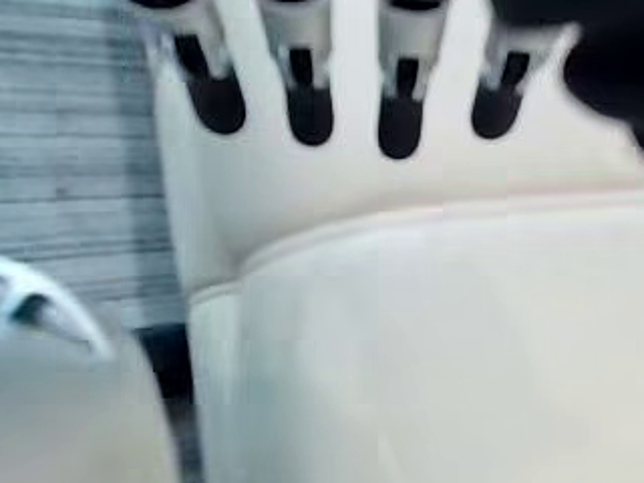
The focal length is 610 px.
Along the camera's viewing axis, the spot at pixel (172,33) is 12 centimetres out.
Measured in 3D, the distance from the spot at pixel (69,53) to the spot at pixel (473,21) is 47 centimetres.
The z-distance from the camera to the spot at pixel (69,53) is 64 centimetres.
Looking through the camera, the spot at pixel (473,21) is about 31 centimetres away.
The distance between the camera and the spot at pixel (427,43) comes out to 13 centimetres.
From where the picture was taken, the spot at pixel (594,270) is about 29 centimetres away.
